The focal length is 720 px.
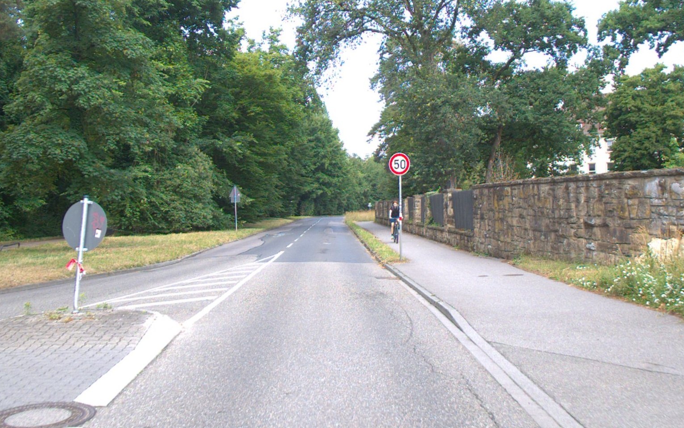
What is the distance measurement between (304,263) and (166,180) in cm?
2333

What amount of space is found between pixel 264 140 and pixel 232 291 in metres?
42.3

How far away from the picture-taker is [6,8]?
1437 cm

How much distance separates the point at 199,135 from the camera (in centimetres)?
5113

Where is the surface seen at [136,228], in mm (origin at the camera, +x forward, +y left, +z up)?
(41168, 11776, -794)

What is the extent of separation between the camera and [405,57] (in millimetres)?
46151

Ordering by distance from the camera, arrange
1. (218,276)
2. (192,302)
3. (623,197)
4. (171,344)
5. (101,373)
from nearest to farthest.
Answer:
(101,373), (171,344), (192,302), (623,197), (218,276)

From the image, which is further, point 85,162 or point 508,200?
point 85,162

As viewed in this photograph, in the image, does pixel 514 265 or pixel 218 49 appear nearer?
pixel 514 265

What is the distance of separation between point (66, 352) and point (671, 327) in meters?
6.50

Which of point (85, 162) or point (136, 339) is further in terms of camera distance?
point (85, 162)

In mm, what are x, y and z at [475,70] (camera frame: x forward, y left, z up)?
(46958, -8744, 8941)

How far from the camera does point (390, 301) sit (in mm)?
11199

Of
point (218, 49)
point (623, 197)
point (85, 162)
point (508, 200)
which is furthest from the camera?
point (218, 49)

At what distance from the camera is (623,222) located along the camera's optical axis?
14860 millimetres

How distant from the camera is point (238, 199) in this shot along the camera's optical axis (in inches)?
1838

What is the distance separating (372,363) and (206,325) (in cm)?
259

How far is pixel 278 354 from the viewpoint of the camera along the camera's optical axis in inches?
275

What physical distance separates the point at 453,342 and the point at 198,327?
2.99 meters

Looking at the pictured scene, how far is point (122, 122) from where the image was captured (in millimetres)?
25279

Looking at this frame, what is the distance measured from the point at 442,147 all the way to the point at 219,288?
35794mm

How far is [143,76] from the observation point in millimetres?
26355

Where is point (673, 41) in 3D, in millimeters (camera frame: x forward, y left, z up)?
(58220, -26891, 13296)
